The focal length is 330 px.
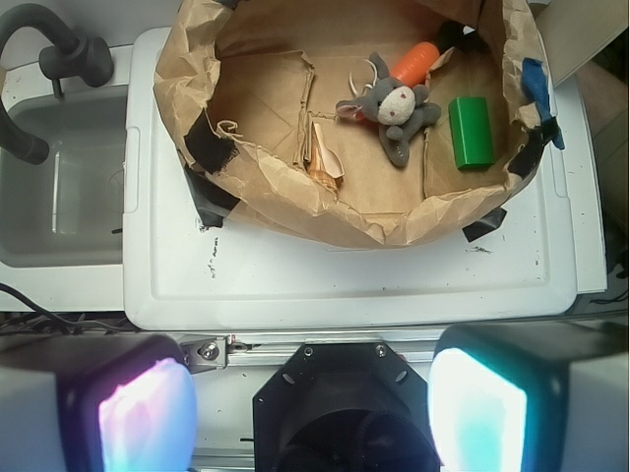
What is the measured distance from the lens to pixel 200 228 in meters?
0.288

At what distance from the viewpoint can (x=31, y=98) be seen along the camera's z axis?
0.322 meters

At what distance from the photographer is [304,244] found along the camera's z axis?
282 mm

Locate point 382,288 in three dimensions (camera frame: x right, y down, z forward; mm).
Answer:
(71, 41, 277)

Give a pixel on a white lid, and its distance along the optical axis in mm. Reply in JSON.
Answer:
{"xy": [345, 285], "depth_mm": 278}

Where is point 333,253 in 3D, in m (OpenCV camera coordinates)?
(0.029, 0.011, 0.281)

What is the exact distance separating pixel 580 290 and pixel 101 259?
0.446m

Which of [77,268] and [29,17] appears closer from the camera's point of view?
[29,17]

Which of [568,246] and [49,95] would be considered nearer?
[568,246]

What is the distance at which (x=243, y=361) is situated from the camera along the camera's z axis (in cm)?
27.7

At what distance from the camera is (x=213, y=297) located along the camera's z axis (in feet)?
0.926

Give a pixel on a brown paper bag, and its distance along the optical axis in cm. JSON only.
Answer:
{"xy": [325, 210], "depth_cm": 16.1}

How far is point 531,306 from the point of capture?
27.1cm

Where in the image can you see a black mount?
[340, 403]

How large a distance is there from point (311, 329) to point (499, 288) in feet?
0.547

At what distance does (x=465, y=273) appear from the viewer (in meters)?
0.276

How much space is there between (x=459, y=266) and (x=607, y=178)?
18.3cm

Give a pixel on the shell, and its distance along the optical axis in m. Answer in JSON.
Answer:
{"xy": [324, 162], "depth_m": 0.272}

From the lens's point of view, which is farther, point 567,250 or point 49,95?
point 49,95

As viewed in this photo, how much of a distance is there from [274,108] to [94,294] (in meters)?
0.243

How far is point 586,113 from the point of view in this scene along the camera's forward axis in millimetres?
287
